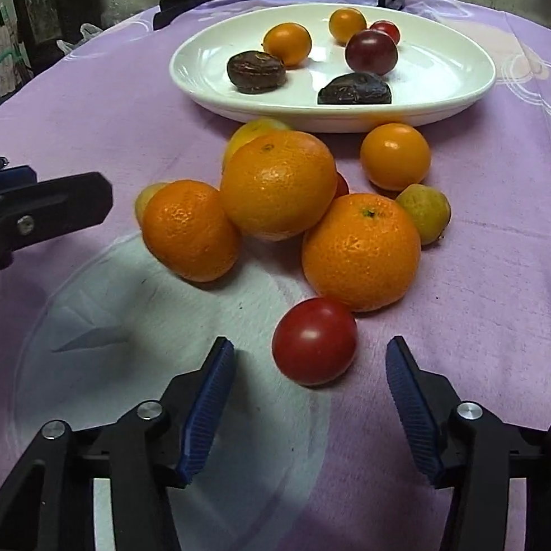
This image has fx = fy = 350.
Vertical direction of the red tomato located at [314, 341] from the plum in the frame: down
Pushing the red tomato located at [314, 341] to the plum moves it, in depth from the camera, farther
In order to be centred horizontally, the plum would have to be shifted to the left.
